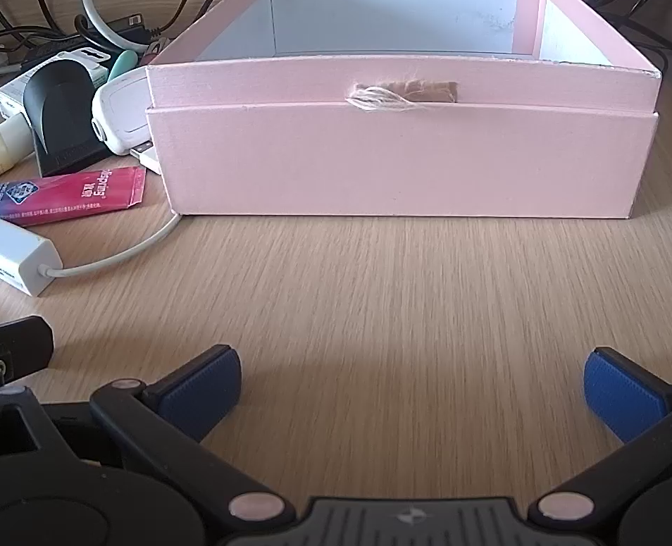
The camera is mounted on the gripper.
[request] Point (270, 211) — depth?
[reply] 21.9 cm
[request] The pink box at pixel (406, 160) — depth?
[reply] 19.5 cm
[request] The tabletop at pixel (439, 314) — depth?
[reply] 17.6 cm
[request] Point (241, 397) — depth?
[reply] 15.9 cm
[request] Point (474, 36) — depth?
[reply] 33.4 cm
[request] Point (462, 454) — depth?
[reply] 13.8 cm
